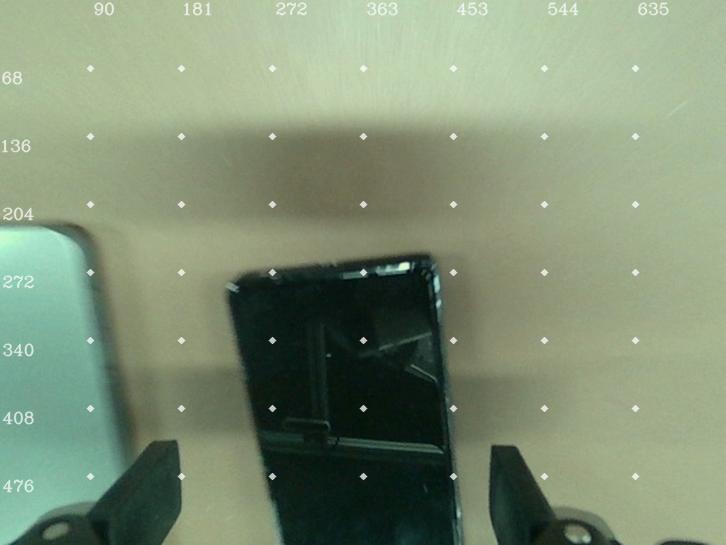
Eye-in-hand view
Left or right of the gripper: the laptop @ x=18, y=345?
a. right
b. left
b. left
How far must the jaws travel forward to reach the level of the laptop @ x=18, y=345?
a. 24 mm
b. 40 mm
a. 24 mm
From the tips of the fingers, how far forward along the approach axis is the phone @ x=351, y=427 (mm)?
15 mm
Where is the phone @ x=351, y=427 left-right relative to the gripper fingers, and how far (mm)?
3 mm to the right
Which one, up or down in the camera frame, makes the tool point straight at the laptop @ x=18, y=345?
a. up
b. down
a. up
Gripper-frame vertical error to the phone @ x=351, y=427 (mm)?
3 mm up
